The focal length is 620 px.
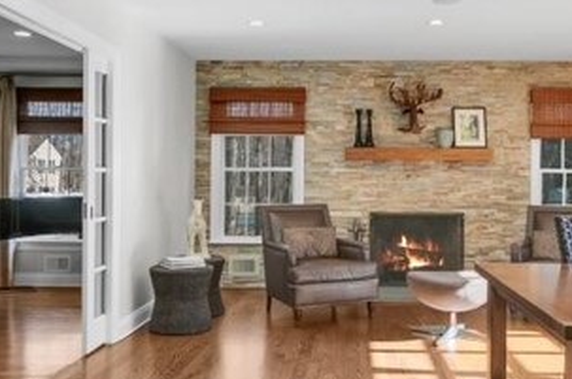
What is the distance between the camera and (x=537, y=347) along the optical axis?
440 centimetres

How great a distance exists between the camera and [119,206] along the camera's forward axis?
4.72 m

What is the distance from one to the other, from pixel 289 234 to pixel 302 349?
1485 mm

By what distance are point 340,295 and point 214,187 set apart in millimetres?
2138

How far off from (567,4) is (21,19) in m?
3.54

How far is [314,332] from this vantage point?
16.2ft

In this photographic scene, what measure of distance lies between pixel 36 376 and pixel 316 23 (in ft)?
10.6

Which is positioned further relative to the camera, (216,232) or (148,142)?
(216,232)

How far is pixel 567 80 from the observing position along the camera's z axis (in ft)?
20.9

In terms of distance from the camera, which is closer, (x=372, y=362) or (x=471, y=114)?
(x=372, y=362)

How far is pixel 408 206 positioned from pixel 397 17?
93.4 inches

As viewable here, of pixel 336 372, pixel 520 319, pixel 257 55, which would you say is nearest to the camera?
pixel 336 372

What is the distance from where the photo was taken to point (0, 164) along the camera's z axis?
7.03 metres

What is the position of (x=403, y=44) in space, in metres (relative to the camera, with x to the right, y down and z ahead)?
(1.10, -1.36, 5.73)

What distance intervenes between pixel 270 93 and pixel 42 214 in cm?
265

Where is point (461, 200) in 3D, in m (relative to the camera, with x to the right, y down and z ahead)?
(1.88, 0.12, 6.50)

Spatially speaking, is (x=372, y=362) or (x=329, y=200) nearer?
(x=372, y=362)

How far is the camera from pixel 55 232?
6667mm

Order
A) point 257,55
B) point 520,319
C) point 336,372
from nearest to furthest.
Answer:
point 336,372, point 520,319, point 257,55

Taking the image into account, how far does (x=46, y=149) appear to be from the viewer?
7244 mm

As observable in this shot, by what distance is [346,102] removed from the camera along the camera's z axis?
662 cm

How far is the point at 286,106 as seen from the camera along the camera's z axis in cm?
662

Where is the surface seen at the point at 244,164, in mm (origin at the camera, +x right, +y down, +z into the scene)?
(-433, -270, 6845)
